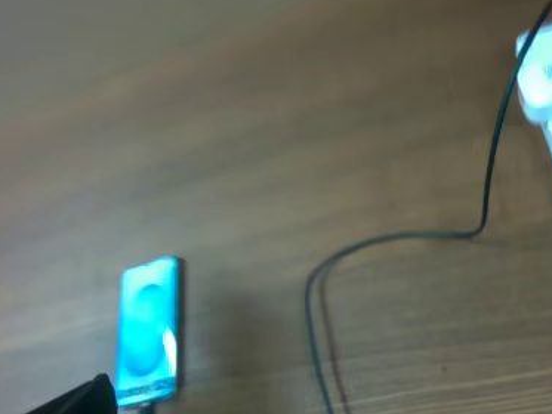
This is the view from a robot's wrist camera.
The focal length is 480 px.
<question>Please tell me the depth of the phone as seen from the camera. Roughly is fine. Spell it out.</question>
<answer>forty-nine centimetres</answer>
<question>How big is the phone along its longest side? Roughly is fine. Spell it out.</question>
<answer>fourteen centimetres</answer>
